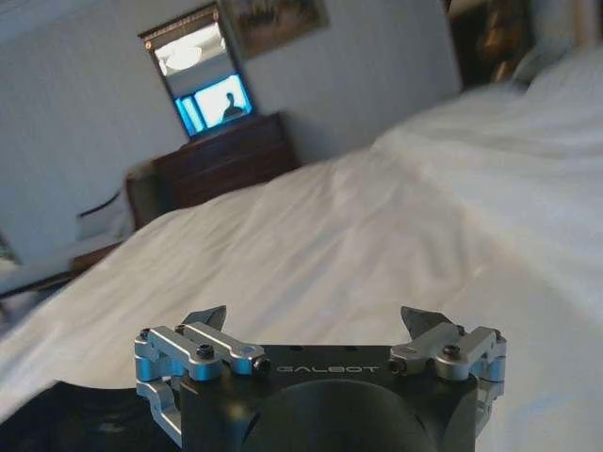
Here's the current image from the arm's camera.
Depth estimate for the surface at (244, 224), please. Report lengths in m. No need to be exact.

Roughly 1.0 m

The surface at (57, 107) is how far from the camera? Report lengths in m. No need to be exact.

Roughly 3.4 m

Which has the lower depth value, the surface at (151, 20) or the surface at (529, 320)?

The surface at (529, 320)

Is the surface at (81, 177) farther from the camera than the surface at (275, 18), or is it the other way around?

The surface at (81, 177)

Estimate depth: the surface at (366, 215). Report lengths in m. No need to be exact.

Roughly 0.7 m

